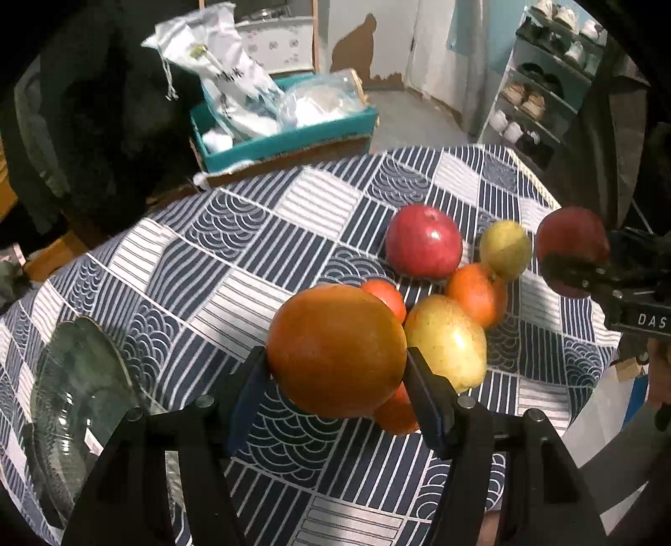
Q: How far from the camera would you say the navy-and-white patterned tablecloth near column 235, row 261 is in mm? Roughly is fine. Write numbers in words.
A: Two hundred thirty-three millimetres
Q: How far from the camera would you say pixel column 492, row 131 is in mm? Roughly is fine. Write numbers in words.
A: Eight hundred seventy-two millimetres
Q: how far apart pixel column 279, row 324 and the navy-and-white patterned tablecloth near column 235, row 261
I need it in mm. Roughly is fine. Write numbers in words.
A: One hundred fifty-one millimetres
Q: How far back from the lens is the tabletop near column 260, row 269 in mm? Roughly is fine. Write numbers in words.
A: Two hundred thirty-four millimetres
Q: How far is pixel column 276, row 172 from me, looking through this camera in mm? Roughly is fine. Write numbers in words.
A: Two hundred seventy-seven millimetres
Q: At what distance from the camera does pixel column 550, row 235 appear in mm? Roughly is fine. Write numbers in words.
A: One hundred thirty millimetres
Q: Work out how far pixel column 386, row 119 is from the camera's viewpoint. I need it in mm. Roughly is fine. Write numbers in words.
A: One thousand one hundred forty-one millimetres
